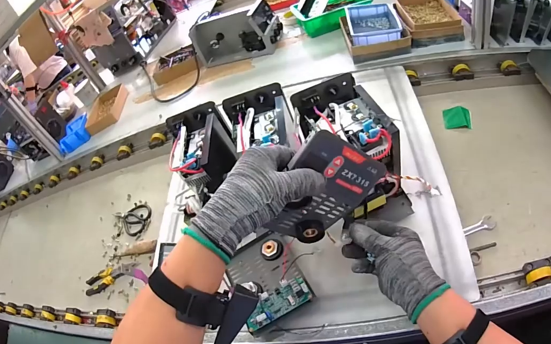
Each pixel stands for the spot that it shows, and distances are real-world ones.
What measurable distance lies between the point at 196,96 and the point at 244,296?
0.779m

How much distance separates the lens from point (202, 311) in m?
0.298

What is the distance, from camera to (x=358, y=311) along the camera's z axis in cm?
44.0

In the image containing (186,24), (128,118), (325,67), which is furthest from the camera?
(186,24)

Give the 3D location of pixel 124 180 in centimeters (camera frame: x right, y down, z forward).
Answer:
(-49.3, 1.7, 98.2)

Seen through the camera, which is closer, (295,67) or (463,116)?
(463,116)

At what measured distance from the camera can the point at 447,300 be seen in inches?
12.11

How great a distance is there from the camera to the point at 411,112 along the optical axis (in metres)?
0.645

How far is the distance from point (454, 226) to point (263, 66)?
706 millimetres

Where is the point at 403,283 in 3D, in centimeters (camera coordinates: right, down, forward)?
(14.8, 12.9, 34.3)

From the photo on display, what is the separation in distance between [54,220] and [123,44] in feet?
2.685

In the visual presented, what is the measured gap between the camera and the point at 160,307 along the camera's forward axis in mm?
281

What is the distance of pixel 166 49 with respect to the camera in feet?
5.175

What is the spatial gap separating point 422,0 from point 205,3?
1291 millimetres

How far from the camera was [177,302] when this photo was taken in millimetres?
286

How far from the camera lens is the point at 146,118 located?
1009 mm

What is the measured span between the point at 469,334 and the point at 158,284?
33.2 cm

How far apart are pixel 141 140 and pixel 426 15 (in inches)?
37.54

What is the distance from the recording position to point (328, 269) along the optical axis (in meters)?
0.498

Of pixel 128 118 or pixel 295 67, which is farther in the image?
pixel 128 118

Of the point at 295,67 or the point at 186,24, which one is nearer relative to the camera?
the point at 295,67

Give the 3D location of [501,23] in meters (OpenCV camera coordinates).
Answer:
(0.600, -0.434, 0.678)

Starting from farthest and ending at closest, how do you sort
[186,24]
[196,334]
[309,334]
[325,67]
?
1. [186,24]
2. [325,67]
3. [309,334]
4. [196,334]
